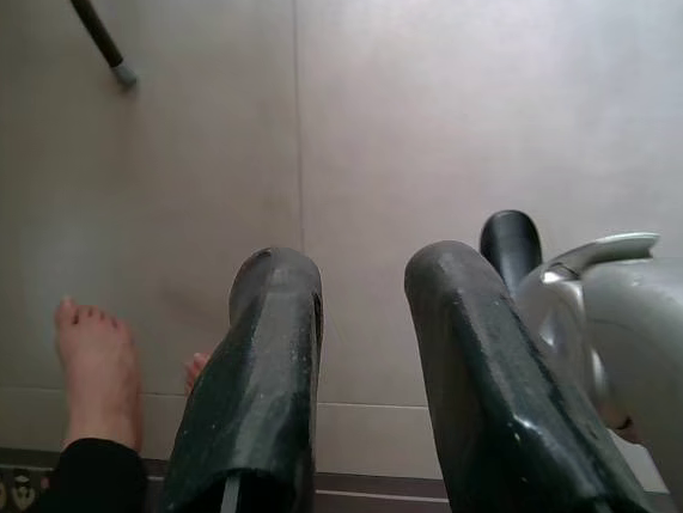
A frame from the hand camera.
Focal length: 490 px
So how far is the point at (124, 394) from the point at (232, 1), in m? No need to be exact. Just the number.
0.51

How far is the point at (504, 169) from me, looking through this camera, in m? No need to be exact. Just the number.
0.59

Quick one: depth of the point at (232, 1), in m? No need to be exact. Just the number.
0.64

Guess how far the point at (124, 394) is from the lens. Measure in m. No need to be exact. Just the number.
0.52

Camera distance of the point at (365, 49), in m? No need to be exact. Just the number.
0.61

